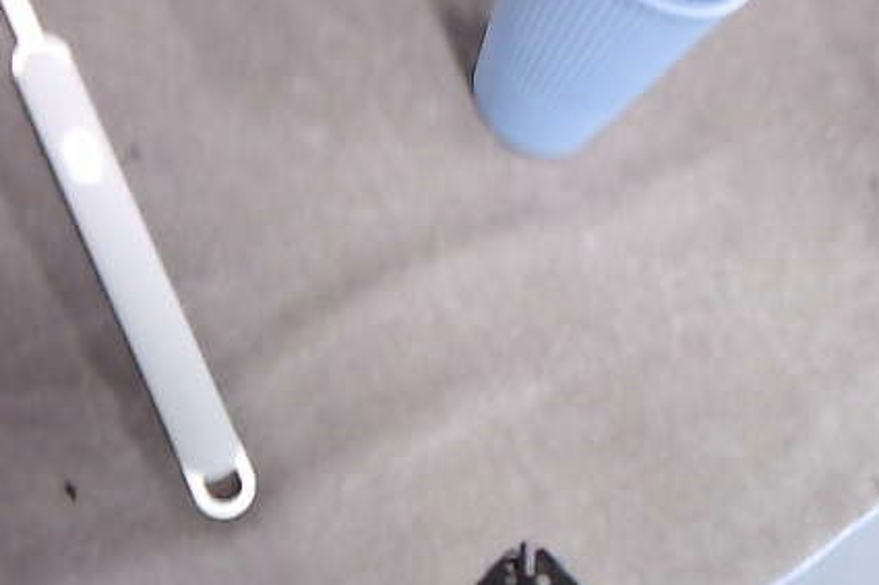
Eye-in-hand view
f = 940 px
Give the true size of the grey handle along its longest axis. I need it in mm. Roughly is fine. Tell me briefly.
Along its longest axis, the grey handle measures 171 millimetres.
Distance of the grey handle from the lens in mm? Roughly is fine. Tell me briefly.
The camera is separated from the grey handle by 307 millimetres.
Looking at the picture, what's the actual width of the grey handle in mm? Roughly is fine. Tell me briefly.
A grasp on the grey handle requires a jaw opening of about 18 millimetres.
